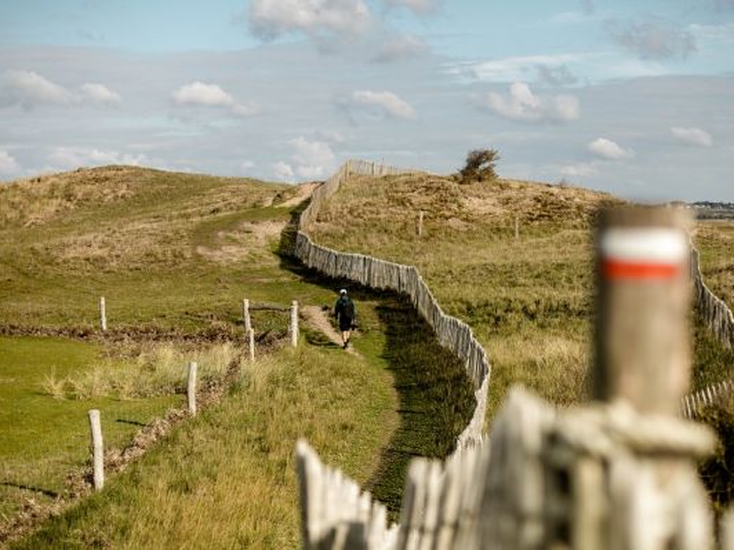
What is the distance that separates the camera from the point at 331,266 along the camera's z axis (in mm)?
45844

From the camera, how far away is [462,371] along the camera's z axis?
2112cm

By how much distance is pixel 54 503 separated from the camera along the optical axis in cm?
1327

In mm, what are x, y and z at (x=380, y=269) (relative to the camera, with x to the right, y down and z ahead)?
(690, -286, 40734)

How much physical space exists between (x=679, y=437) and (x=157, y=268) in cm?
5366

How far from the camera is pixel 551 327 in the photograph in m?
29.1

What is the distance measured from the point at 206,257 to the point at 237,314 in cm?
1944

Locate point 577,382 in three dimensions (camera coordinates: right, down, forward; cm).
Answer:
(456, 233, 1681)

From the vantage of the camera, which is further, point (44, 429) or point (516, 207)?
point (516, 207)

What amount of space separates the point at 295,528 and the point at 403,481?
3323 millimetres

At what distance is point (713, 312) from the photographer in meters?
24.8

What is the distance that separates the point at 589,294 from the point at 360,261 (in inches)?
506

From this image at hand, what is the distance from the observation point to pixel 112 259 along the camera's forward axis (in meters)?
55.8

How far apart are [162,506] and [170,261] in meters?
43.7

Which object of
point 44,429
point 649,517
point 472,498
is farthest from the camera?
point 44,429

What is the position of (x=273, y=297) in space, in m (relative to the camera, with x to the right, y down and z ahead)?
(-4.85, 1.15, 41.35)

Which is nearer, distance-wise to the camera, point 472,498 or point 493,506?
point 493,506

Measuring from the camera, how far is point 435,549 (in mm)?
3836

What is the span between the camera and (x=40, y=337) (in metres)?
31.5

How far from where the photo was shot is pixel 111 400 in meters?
21.6

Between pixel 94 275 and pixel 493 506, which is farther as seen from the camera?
pixel 94 275

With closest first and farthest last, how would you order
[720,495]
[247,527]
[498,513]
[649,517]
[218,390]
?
[649,517], [498,513], [720,495], [247,527], [218,390]

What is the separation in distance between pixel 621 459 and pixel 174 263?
53.8 m
